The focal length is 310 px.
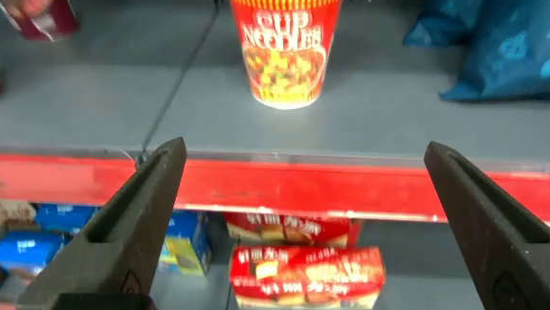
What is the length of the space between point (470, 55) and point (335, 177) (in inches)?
6.99

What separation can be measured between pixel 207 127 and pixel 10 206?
0.454 m

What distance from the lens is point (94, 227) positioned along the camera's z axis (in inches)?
3.16

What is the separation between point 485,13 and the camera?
279 millimetres

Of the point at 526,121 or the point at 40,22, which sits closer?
the point at 526,121

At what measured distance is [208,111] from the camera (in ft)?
0.905

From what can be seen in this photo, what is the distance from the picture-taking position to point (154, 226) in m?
0.094

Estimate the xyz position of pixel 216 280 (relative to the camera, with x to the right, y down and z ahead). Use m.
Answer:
(-0.104, 0.224, 0.557)

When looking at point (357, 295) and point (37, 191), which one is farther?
point (357, 295)

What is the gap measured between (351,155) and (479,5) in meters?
0.230

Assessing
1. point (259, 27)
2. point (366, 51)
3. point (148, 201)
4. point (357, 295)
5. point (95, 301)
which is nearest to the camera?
point (95, 301)

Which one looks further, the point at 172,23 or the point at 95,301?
the point at 172,23

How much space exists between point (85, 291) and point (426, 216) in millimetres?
227

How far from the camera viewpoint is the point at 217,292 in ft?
1.787

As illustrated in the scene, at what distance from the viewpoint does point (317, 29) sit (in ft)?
0.727

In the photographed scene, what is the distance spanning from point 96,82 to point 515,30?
37.2cm

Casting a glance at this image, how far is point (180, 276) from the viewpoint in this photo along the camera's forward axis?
0.566 m

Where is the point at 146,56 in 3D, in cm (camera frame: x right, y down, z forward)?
(-14.1, -10.8, 34.8)

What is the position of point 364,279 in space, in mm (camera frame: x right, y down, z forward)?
(133, 185, 455)

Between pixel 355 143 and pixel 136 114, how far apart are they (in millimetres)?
189

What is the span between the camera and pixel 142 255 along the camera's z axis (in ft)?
0.278

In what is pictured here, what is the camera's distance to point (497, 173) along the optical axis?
22.5 centimetres

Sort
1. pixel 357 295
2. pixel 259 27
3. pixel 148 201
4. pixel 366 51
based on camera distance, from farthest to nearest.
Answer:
1. pixel 357 295
2. pixel 366 51
3. pixel 259 27
4. pixel 148 201
